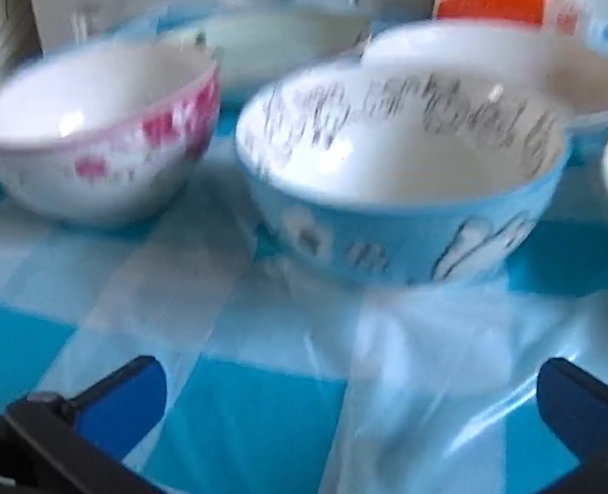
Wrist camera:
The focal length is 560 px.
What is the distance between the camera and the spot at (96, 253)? Approximately 9.6 in.
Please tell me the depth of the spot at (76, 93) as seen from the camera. Approximately 11.4 in.
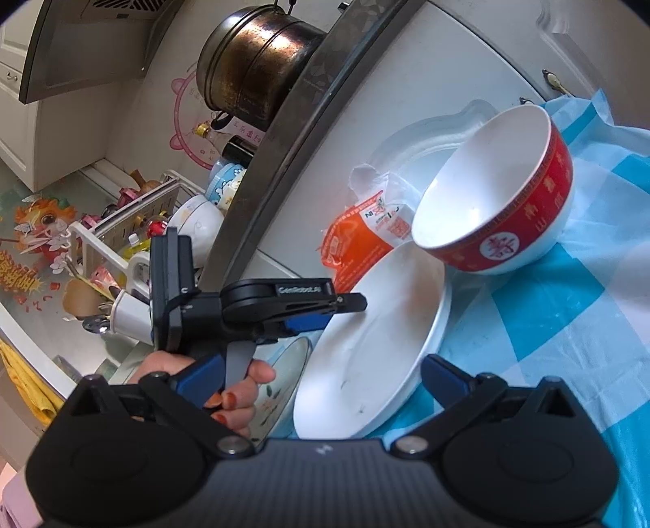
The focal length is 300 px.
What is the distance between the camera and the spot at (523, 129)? Approximately 5.0 in.
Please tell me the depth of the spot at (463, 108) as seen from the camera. Approximately 10.3 in.
